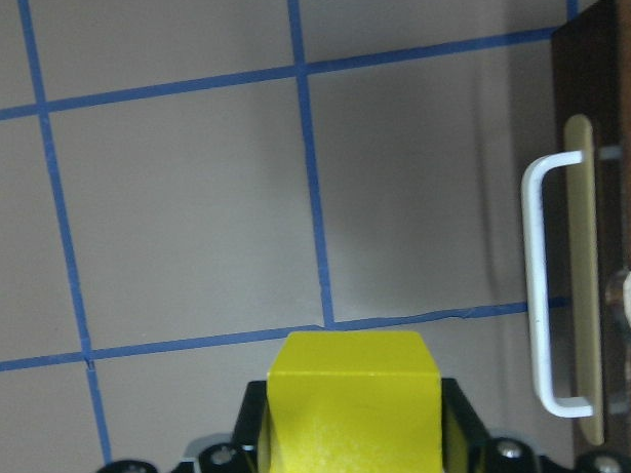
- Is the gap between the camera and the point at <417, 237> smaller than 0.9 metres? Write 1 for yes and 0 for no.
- 1
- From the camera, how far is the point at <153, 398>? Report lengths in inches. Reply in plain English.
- The estimated depth of the point at <153, 398> from the camera is 19 inches.
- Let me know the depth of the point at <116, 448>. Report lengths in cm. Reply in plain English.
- The camera is separated from the point at <116, 448> by 48 centimetres.
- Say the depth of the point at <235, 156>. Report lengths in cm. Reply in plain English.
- In camera coordinates, the point at <235, 156> has a depth of 44 centimetres.
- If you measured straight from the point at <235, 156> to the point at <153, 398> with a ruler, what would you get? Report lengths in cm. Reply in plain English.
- The direct distance between the point at <235, 156> and the point at <153, 398> works out to 25 centimetres.
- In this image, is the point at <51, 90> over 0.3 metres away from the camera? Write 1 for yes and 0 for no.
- 1
